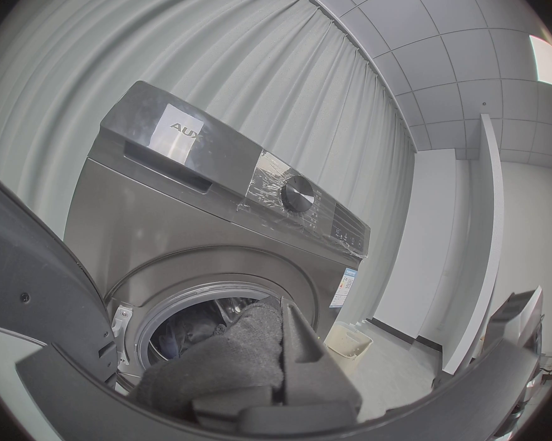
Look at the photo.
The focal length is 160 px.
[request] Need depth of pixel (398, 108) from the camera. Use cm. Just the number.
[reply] 160
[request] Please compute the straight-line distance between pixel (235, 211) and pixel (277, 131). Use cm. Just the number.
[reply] 75
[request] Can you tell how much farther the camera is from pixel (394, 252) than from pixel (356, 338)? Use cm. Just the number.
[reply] 114
